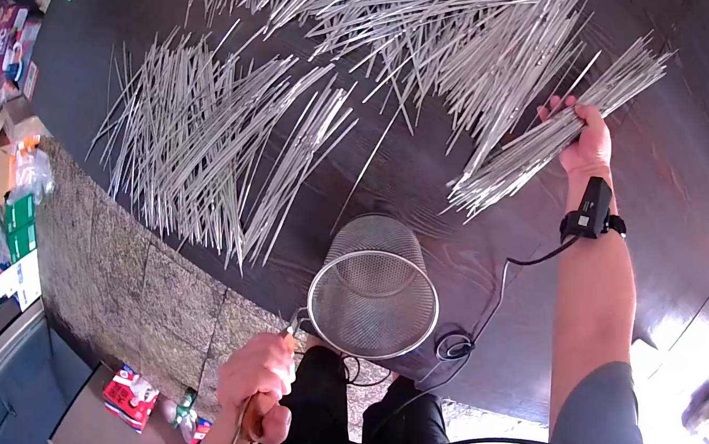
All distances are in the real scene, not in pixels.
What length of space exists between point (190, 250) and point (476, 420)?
4.830 feet

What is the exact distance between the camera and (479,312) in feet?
1.850

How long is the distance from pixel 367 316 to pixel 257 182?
0.896 ft

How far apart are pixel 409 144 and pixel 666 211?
578mm

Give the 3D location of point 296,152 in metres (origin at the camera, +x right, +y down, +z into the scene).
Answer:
(-0.091, -0.104, 0.486)

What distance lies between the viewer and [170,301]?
1186 mm

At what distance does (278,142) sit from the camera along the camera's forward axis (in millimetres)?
486

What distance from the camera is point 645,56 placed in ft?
0.943

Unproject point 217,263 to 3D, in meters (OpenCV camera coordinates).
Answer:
(-0.259, 0.075, 0.565)

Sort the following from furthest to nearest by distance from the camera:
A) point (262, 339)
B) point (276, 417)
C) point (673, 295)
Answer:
1. point (673, 295)
2. point (262, 339)
3. point (276, 417)

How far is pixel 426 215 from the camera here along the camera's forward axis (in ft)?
1.652

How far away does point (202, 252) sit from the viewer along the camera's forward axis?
0.560 m

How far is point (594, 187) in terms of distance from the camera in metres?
0.282

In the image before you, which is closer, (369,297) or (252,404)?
(252,404)

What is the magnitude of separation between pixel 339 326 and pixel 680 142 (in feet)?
2.399

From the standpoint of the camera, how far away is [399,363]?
61.4cm

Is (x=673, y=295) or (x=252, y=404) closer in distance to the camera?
(x=252, y=404)

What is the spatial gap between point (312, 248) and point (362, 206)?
0.111m

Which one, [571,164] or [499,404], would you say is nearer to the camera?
[571,164]

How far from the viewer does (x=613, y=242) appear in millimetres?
277

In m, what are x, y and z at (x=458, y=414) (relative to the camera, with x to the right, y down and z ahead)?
(0.446, 0.923, 1.293)

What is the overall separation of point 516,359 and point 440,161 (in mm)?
450

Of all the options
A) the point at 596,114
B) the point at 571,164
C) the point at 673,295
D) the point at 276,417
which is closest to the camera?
the point at 276,417
